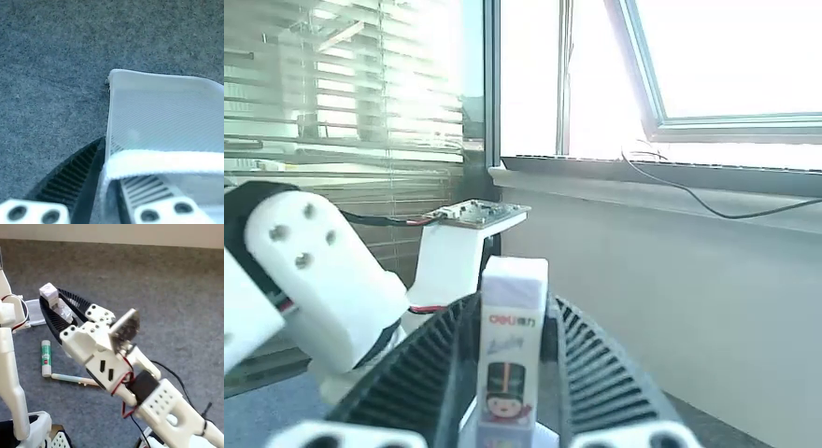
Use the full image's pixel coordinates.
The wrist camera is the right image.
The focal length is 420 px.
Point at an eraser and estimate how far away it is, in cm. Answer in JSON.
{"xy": [513, 356], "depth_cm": 11.8}
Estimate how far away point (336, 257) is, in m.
0.166
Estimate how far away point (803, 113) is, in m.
0.733
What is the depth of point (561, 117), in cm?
86.4
